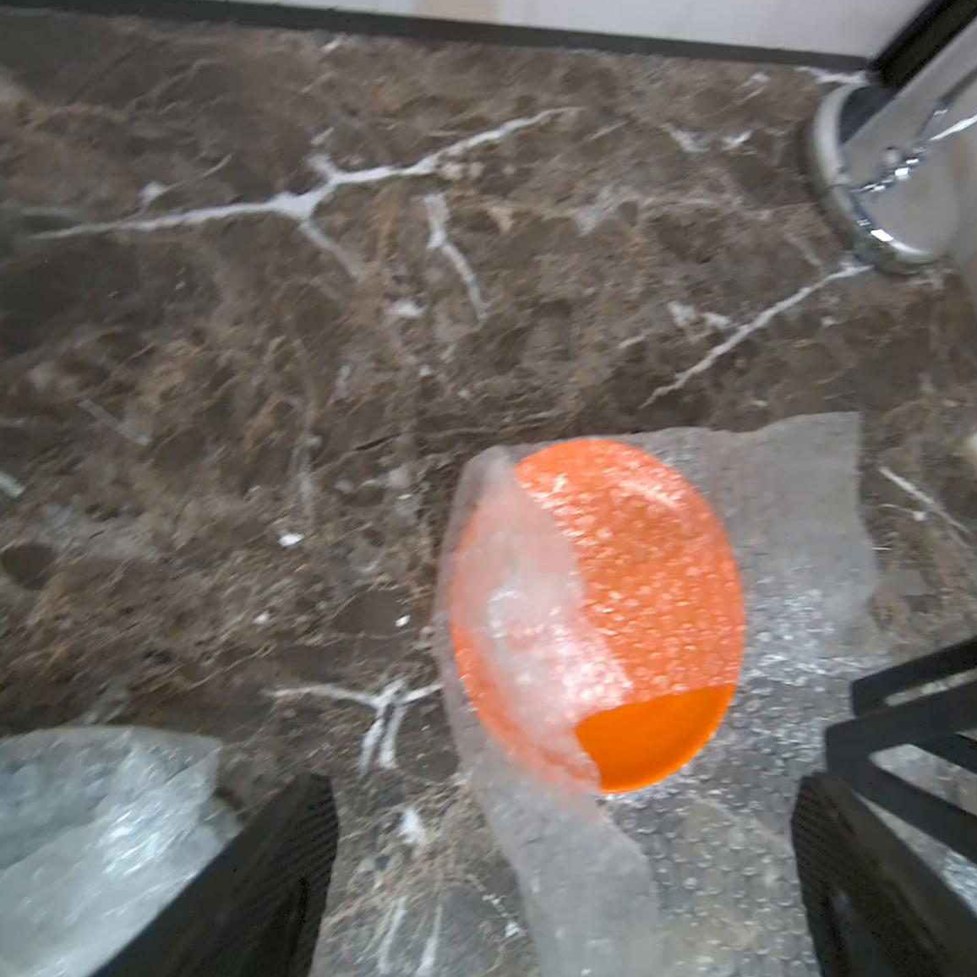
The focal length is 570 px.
the bubble wrap sheet at (655, 876) relative offset (hand frame) - right by 4.4 cm, down by 18.4 cm and forward by 9.6 cm
hand lateral shift for the orange plate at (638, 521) - right by 3.9 cm
the orange plate approach depth from the gripper tips - 18.8 cm
